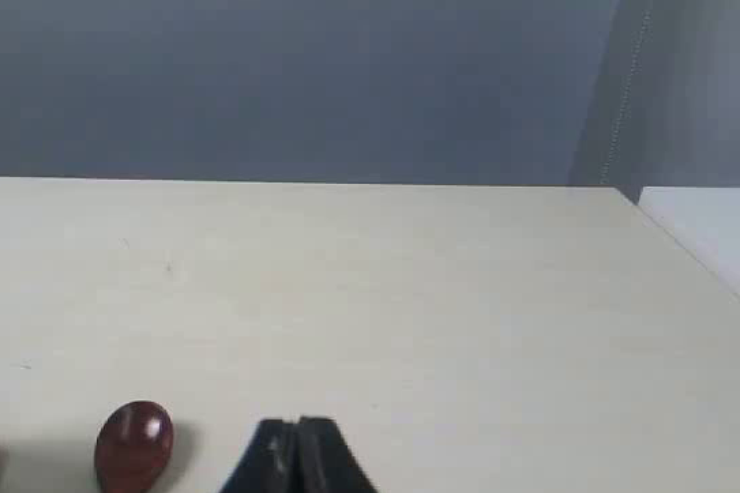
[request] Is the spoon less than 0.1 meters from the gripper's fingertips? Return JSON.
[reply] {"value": false}
